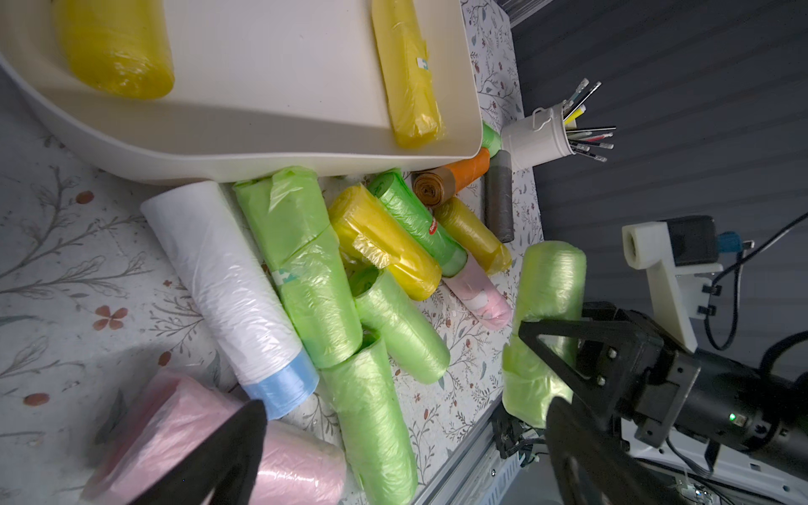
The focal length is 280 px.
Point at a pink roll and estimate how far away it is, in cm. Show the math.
Position in the image: (469, 285)
Edge pixels: (466, 307), (493, 285)
Size in pixels = √((493 - 466)² + (307 - 285)²) = 35 px
True size ≈ 4.6 cm
Depth = focal length × true size / size in pixels = 280 × 4.6 / 35 = 36.8 cm
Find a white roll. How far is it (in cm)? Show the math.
Position in the image: (189, 216)
Edge pixels: (175, 189), (297, 401)
Size in pixels = √((297 - 175)² + (401 - 189)²) = 245 px
True size ≈ 14.1 cm
Depth = focal length × true size / size in pixels = 280 × 14.1 / 245 = 16.1 cm
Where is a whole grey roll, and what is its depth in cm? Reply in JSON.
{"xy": [498, 184], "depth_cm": 47.2}
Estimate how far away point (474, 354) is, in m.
0.426
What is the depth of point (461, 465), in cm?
37.8
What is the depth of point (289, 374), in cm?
18.8
